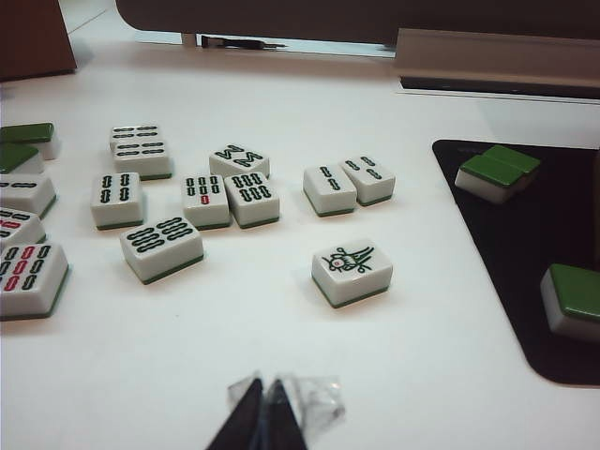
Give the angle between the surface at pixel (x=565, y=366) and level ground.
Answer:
1°.
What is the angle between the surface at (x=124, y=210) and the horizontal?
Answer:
85°.
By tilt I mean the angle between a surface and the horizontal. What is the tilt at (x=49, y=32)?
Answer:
85°.
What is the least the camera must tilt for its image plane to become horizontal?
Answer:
52°.
